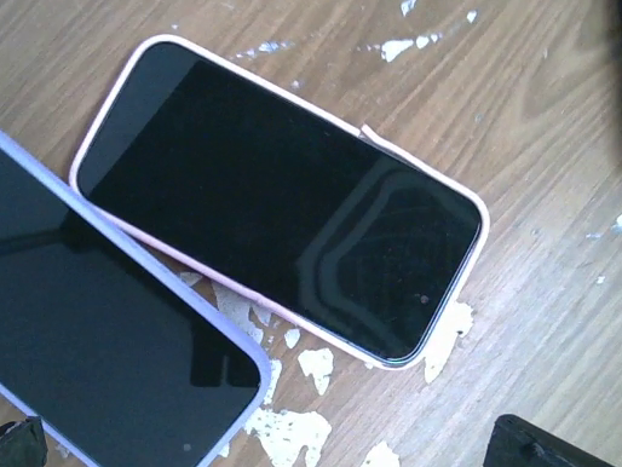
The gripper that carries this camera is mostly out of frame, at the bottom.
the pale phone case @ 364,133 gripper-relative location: Right by 4 cm; up by 4 cm; forward by 11 cm.
